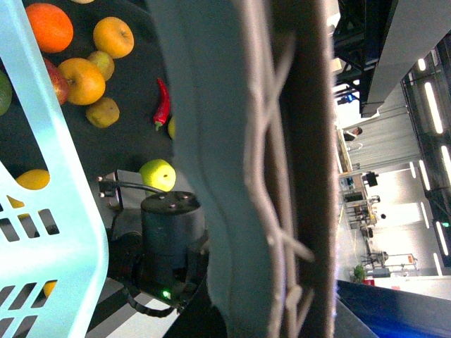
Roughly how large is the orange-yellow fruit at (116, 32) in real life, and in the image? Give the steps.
Physical size ≈ 7.6 cm
Edge pixels: (105, 52), (123, 21)
Size in the image = √((123 - 105)² + (52 - 21)²) = 36 px
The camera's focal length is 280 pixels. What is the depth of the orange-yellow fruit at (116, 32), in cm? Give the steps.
Depth = focal length · physical size / size in the image = 280 · 7.6 / 36 = 59.1 cm
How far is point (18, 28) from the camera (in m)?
0.176
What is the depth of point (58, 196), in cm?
20.5
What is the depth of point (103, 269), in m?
0.218
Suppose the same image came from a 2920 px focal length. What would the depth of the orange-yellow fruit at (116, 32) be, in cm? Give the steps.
Depth = focal length · physical size / size in the image = 2920 · 7.6 / 36 = 616.4 cm
